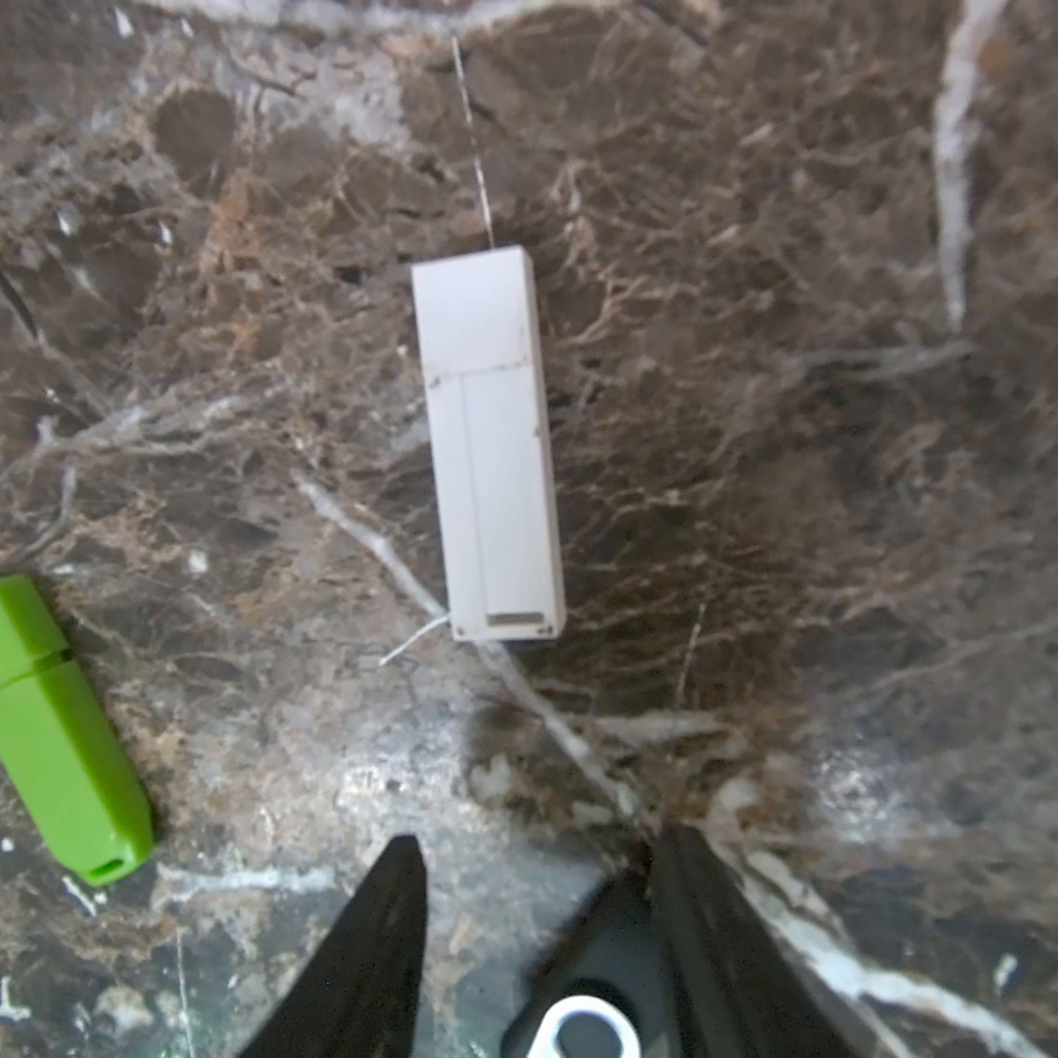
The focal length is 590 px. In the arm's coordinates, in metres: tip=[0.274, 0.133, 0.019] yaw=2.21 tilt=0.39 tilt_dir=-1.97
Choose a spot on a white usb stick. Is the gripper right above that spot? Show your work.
White usb stick: at (477, 317)
Where the gripper would land: (559, 818)
Offset right in the image ≈ -0.012 m
Offset up in the image ≈ 0.080 m
Image right, in the arm's axes = (cos(yaw), sin(yaw)) = (cos(2.21), sin(2.21)) = (-0.597, 0.803)
Image up, in the arm's axes = (-sin(yaw), cos(yaw)) = (-0.803, -0.597)
Move = offset right × image right + offset up × image up = -0.012 × (-0.597, 0.803) + 0.080 × (-0.803, -0.597) = (-0.057, -0.057) m
Goal = tip + move = (0.274, 0.133) + (-0.057, -0.057) = (0.217, 0.076) m
Distance to move = √((-0.057)² + (-0.057)²) = 0.081 m
Lined up (within 0.02 m)? 0.081 ≥ 0.02, so no
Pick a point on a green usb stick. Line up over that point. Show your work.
Green usb stick: at (42, 714)
Where the gripper would land: (559, 818)
Offset right in the image ≈ -0.100 m
Offset up in the image ≈ 0.012 m
Image right, in the arm's axes = (cos(yaw), sin(yaw)) = (cos(2.21), sin(2.21)) = (-0.597, 0.803)
Image up, in the arm's axes = (-sin(yaw), cos(yaw)) = (-0.803, -0.597)
Move = offset right × image right + offset up × image up = -0.100 × (-0.597, 0.803) + 0.012 × (-0.803, -0.597) = (0.050, -0.087) m
Goal = tip + move = (0.274, 0.133) + (0.050, -0.087) = (0.324, 0.046) m
Distance to move = √(0.050² + (-0.087)²) = 0.100 m
Lined up before moving (within 0.02 m)? 0.100 ≥ 0.02, so no
